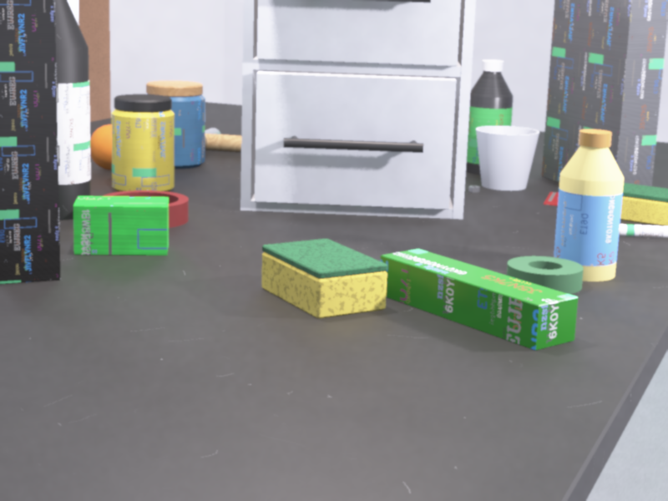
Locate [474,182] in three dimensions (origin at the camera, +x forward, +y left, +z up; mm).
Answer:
(1654, -191, 93)

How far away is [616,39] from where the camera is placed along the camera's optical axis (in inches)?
59.83

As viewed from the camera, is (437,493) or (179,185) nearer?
(437,493)

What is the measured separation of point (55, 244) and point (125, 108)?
0.407 m

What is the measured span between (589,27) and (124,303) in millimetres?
815

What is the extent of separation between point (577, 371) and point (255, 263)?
1.274ft

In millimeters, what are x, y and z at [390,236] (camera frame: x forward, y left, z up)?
(1318, -61, 15)

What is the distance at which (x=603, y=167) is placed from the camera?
1.143 m

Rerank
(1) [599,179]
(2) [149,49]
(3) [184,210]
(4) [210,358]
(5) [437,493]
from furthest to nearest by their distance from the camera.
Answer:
1. (2) [149,49]
2. (3) [184,210]
3. (1) [599,179]
4. (4) [210,358]
5. (5) [437,493]

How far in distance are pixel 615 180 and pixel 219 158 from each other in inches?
30.33

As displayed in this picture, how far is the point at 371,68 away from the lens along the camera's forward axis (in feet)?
4.535

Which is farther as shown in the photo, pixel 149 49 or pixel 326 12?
pixel 149 49

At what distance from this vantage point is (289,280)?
3.436 ft

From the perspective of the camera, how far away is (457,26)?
53.38 inches

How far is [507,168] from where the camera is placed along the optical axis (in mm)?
1592

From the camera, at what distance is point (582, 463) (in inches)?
29.12

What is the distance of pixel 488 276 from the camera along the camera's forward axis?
1.019 m
